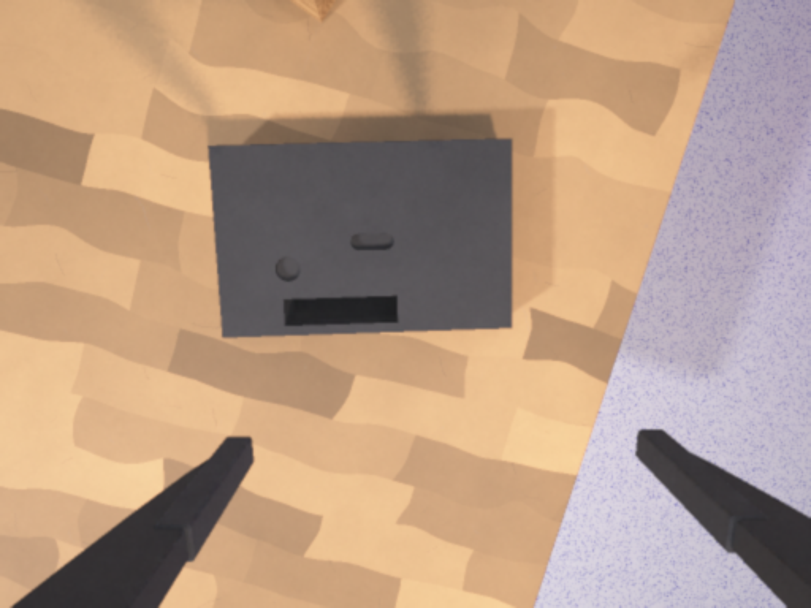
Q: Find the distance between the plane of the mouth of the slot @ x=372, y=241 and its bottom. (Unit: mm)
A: 5 mm
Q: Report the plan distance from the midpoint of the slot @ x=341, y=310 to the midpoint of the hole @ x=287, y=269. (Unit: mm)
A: 44 mm
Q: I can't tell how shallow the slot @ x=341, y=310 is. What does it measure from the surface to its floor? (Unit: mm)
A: 33 mm
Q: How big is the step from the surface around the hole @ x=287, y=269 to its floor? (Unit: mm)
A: 4 mm
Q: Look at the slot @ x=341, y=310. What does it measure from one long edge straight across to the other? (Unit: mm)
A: 18 mm
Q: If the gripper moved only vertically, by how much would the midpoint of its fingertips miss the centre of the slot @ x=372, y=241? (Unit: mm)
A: 69 mm
